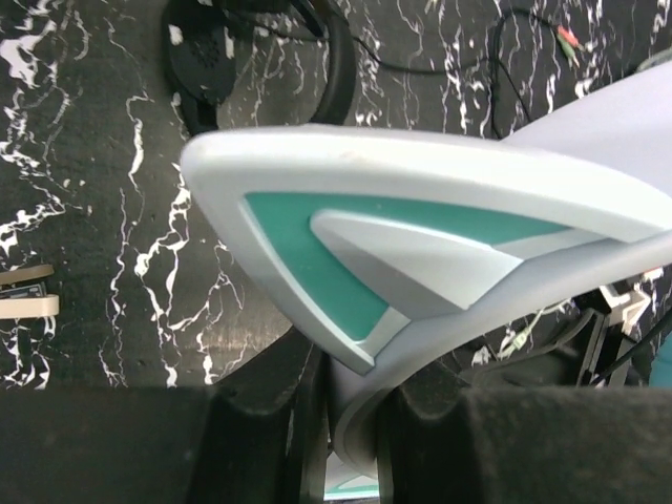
<question>Guess how far the spot at pixel (72, 27) is from the lens. Roughly is fine. Tell me briefly.</question>
<answer>Looks like 395 mm.</answer>
<question>Range to the spot at pixel (149, 372)? Roughly is fine. Tell me briefly.</question>
<answer>96 mm or so.</answer>
<question>From the camera, how far is the spot at pixel (443, 63)? Roughly is fine. Tell me briefly.</question>
<answer>Close to 503 mm.</answer>
